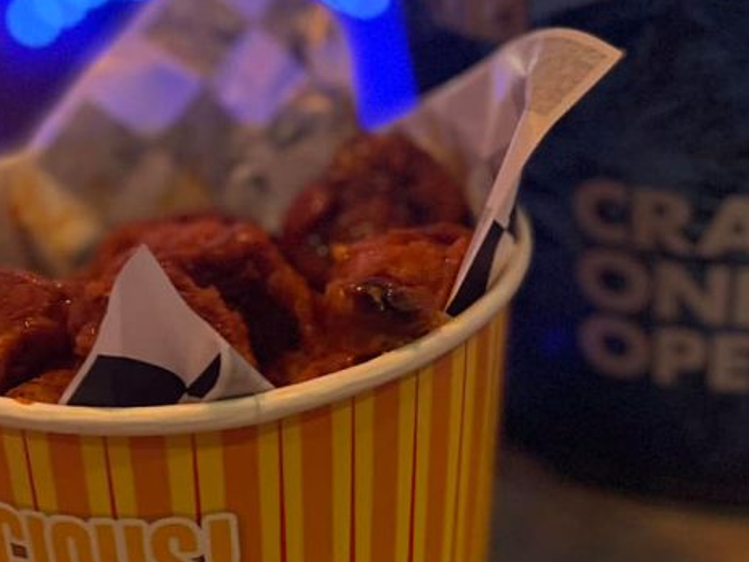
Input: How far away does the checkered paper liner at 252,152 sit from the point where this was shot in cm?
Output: 60.3 centimetres.
